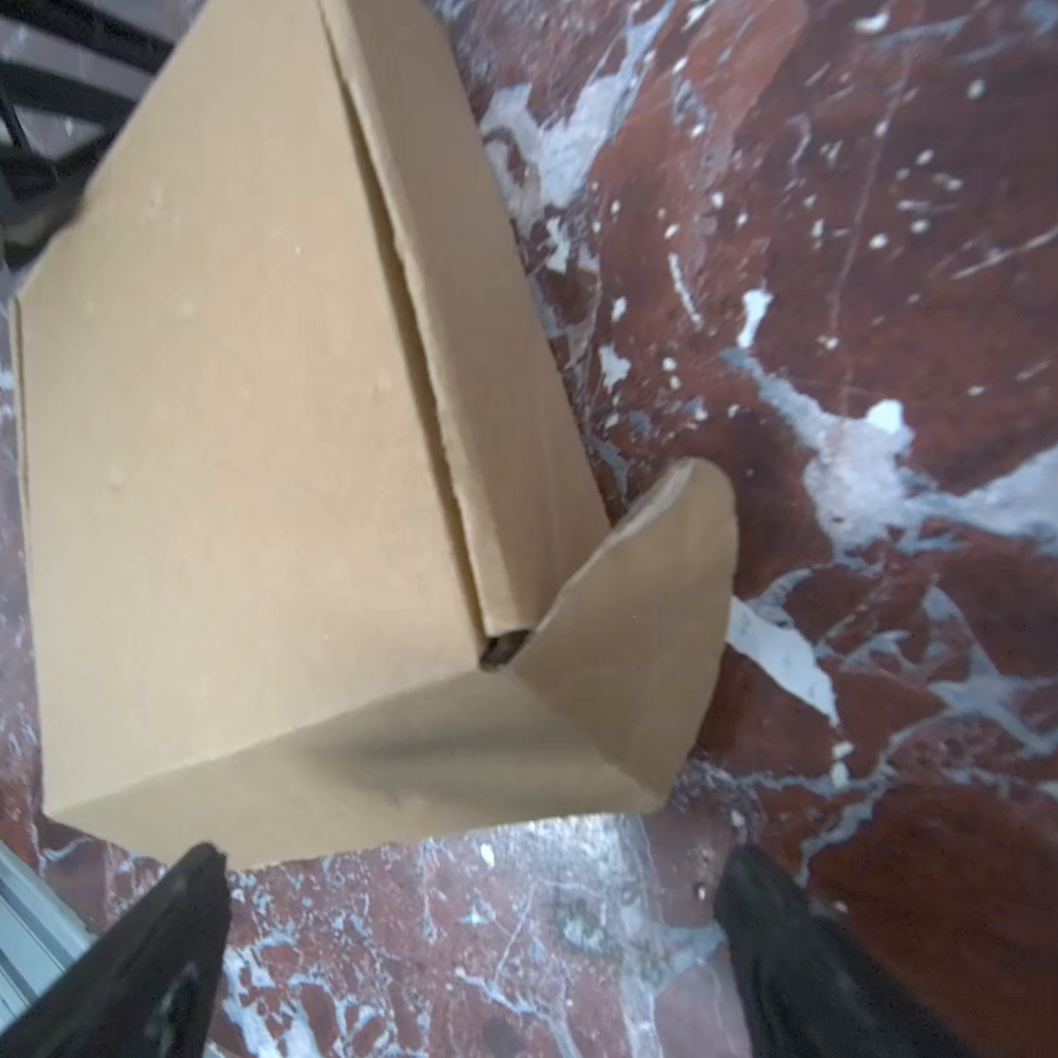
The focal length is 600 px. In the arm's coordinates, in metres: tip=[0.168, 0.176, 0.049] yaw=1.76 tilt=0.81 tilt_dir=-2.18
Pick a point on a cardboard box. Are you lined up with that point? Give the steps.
Cardboard box: at (314, 499)
Going straight down, the gripper lands at: (532, 831)
Offset right in the image ≈ -0.028 m
Offset up in the image ≈ 0.057 m
Image right, in the arm's axes = (cos(yaw), sin(yaw)) = (cos(1.76), sin(1.76)) = (-0.188, 0.982)
Image up, in the arm's axes = (-sin(yaw), cos(yaw)) = (-0.982, -0.188)
Move = offset right * image right + offset up * image up = -0.028 * (-0.188, 0.982) + 0.057 * (-0.982, -0.188) = (-0.051, -0.038) m
Goal = tip + move = (0.168, 0.176) + (-0.051, -0.038) = (0.117, 0.138) m
Distance to move = sqrt((-0.051)^2 + (-0.038)^2) = 0.064 m
Lined up (within 0.02 m)? 0.064 >= 0.02, so no
